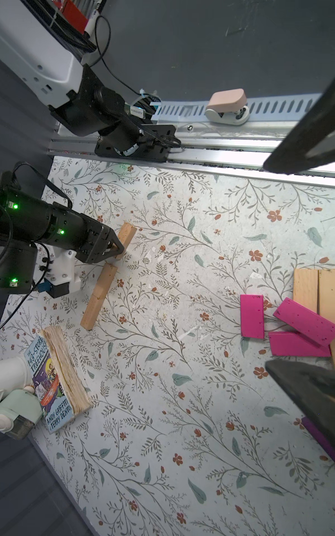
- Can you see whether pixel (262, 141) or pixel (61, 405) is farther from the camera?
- Pixel (61, 405).
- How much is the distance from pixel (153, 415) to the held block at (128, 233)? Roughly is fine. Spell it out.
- Thirty-four centimetres.
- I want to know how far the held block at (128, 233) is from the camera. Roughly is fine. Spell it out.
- Thirty-eight centimetres.
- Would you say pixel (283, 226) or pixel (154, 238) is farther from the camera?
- Pixel (154, 238).
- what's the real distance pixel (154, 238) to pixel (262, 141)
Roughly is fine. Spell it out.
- Twenty-three centimetres.
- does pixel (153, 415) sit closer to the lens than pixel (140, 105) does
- Yep.
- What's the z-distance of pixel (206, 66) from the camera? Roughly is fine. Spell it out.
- Thirty-five centimetres.
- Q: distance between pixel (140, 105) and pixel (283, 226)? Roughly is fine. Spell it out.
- Thirty-nine centimetres.
